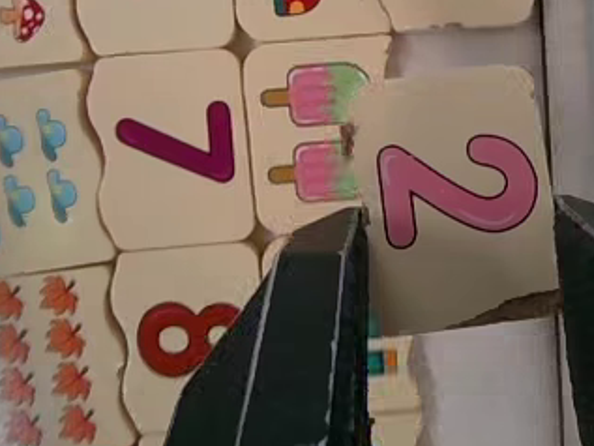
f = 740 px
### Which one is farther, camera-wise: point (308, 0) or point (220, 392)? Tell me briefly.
Of point (308, 0) and point (220, 392), the more remote from the camera is point (308, 0).

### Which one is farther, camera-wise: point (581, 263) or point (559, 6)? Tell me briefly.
Of point (581, 263) and point (559, 6), the more remote from the camera is point (559, 6).

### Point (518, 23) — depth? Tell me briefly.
Looking through the camera, point (518, 23) is about 12.7 cm away.

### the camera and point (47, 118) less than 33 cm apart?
Yes.

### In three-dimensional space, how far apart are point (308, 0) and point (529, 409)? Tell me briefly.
The vector from point (308, 0) to point (529, 409) has a length of 9.0 cm.

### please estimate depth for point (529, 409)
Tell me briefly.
The z-distance from the camera to point (529, 409) is 14.3 cm.

